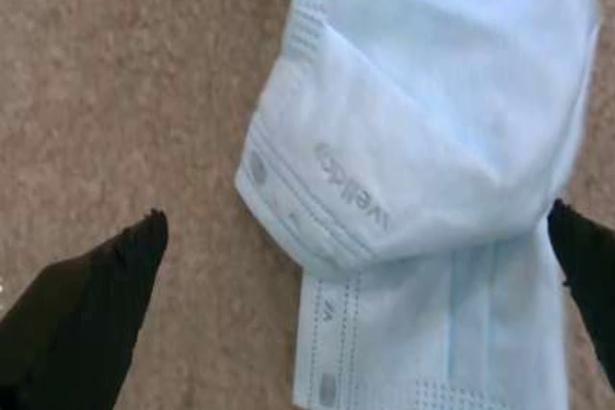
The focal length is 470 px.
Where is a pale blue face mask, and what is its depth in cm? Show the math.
Position in the image: (466, 21)
Opposite edges: (236, 181), (553, 198)
Size in the image = sqrt((553 - 236)^2 + (198 - 181)^2) = 317 px
True size ≈ 9.2 cm
Depth = focal length * true size / size in the image = 470 * 9.2 / 317 = 13.6 cm
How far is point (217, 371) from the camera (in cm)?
14.6
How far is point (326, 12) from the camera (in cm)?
13.2
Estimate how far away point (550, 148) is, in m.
0.131
